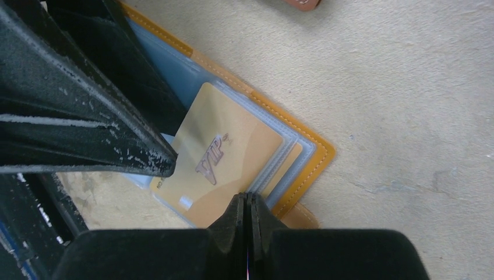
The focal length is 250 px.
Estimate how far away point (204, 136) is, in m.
0.151
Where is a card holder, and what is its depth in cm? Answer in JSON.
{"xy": [187, 70], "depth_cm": 15.0}
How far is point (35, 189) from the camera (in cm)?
22.5
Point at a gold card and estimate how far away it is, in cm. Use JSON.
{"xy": [225, 144], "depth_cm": 15.0}
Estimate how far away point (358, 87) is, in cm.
13.1
